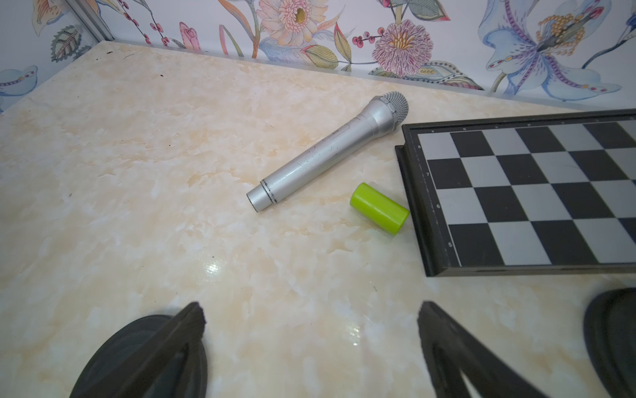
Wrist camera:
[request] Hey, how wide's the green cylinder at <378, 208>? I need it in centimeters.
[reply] Around 2.9cm
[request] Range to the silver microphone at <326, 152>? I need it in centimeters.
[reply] Around 27.6cm
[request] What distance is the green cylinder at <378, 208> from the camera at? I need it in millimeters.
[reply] Around 242mm
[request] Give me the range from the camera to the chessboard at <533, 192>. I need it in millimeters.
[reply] Around 226mm
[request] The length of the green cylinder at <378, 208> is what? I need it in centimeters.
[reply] Around 6.0cm
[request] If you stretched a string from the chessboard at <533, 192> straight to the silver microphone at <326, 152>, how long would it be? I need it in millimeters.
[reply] Around 219mm
